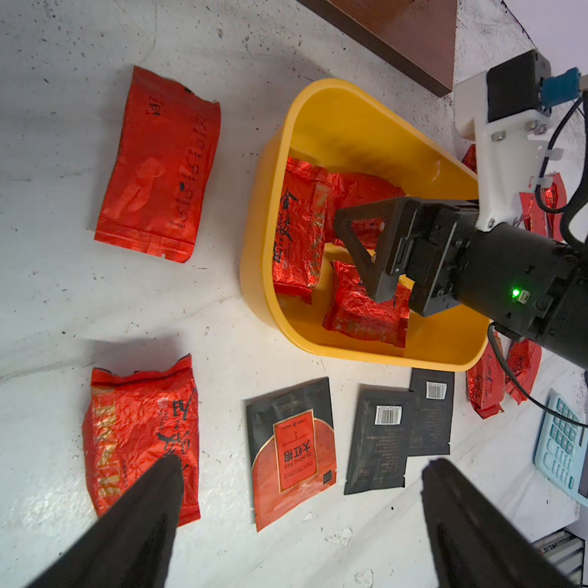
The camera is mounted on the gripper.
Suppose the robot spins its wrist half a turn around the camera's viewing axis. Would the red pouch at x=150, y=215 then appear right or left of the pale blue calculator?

right

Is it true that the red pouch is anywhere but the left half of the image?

no

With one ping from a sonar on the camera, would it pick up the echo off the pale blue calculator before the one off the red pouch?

no

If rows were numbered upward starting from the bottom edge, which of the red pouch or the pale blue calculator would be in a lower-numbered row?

the pale blue calculator

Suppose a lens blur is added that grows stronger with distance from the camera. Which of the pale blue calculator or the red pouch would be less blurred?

the red pouch

